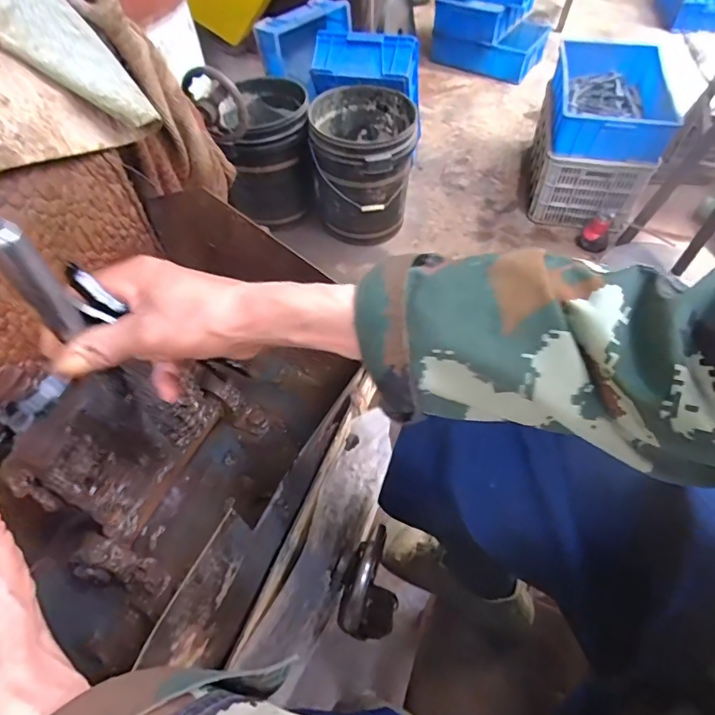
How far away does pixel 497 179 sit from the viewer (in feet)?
6.97

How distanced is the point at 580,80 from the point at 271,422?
6.626 feet

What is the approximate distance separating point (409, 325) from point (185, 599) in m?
0.25

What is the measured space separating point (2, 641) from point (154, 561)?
32.7 centimetres

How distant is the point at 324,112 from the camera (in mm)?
1778

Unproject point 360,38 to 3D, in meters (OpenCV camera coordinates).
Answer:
(0.012, -1.155, 1.747)

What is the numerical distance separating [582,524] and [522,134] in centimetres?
244.9

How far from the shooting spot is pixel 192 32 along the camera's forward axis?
168.9 centimetres

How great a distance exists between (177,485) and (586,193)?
1782mm

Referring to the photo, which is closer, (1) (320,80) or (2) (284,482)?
(2) (284,482)

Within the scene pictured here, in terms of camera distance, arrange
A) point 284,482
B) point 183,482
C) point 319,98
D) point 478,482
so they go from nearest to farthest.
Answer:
point 478,482
point 284,482
point 183,482
point 319,98

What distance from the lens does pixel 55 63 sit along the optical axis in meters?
0.42

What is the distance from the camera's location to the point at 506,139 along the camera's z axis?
2363 millimetres

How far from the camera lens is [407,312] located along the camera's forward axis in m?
0.29

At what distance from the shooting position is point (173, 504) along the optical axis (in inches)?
21.70

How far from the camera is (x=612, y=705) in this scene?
30.8 cm

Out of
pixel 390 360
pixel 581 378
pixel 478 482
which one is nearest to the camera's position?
pixel 581 378

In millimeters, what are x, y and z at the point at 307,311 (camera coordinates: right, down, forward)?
(-32, -29, 305)

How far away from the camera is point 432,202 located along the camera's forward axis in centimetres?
205.6

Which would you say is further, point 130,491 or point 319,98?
point 319,98

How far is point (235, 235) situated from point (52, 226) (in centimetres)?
16.5

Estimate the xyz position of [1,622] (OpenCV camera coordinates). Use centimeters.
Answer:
(-14.5, 10.8, 19.6)

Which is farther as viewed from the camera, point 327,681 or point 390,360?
point 327,681
